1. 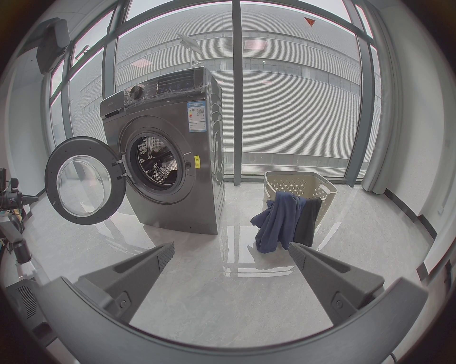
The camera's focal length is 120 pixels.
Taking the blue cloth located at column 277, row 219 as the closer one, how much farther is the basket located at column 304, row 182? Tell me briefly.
The gap is 22.6cm.
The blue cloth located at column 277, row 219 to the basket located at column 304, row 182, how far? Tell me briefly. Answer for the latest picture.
The distance is about 40.0cm.
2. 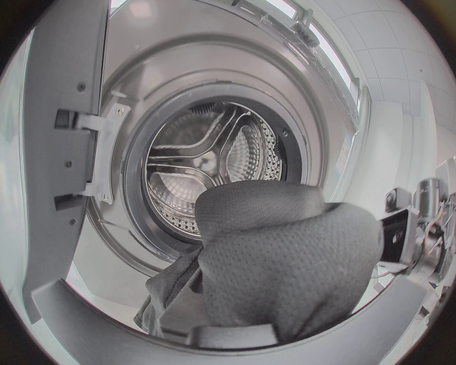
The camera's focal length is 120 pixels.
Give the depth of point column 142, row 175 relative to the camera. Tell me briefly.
It's about 17.9cm away.
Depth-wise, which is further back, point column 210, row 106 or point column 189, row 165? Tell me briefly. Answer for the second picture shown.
Point column 189, row 165 is further away.
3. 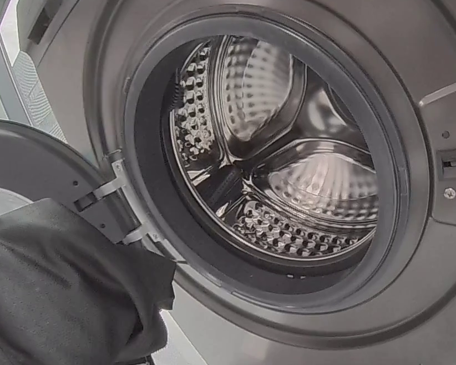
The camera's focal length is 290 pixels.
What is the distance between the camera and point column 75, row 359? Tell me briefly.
Depth: 15.2cm.
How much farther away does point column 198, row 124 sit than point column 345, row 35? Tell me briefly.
by 43.4cm
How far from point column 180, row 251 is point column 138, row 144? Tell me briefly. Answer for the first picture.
63.1cm or so.
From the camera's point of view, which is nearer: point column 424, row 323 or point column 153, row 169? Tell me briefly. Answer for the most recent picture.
That would be point column 424, row 323.
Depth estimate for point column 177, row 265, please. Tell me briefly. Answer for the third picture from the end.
Somewhere near 54.3cm.
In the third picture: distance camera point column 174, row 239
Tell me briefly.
Maybe 39.7cm.
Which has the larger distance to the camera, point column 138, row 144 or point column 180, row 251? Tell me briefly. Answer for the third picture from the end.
Point column 180, row 251 is further away.
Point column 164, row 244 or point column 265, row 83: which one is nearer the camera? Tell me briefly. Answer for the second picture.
It's point column 265, row 83.
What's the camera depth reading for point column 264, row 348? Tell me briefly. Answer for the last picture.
39.6cm, roughly.
